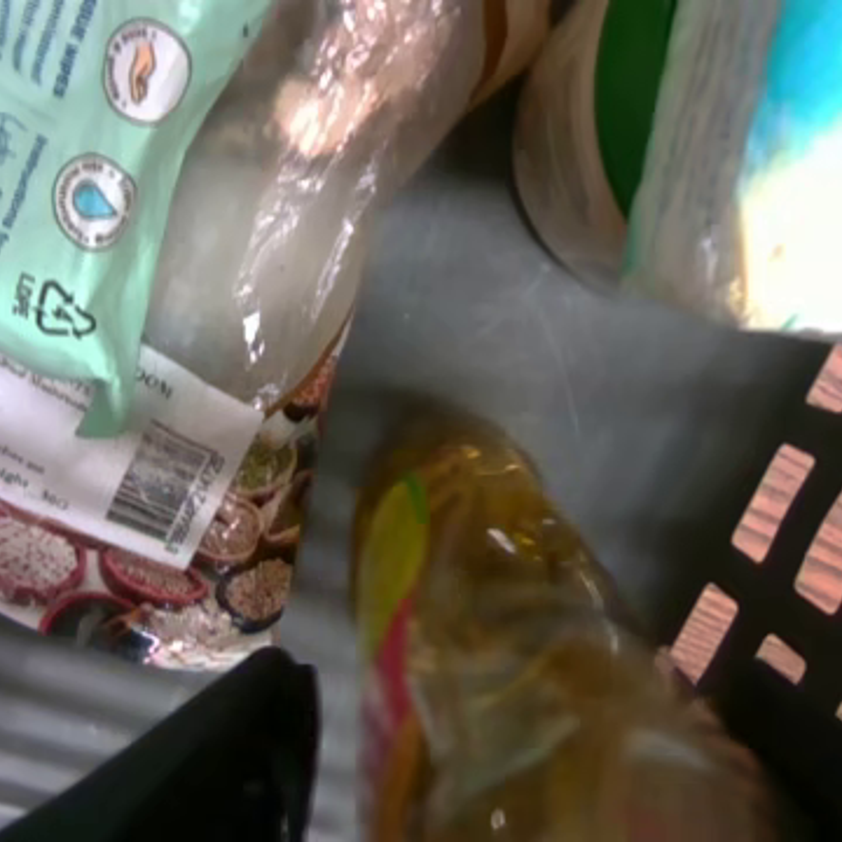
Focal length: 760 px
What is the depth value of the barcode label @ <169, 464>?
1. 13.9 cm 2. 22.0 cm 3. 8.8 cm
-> 1
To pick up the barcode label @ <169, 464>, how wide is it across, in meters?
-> 0.012 m
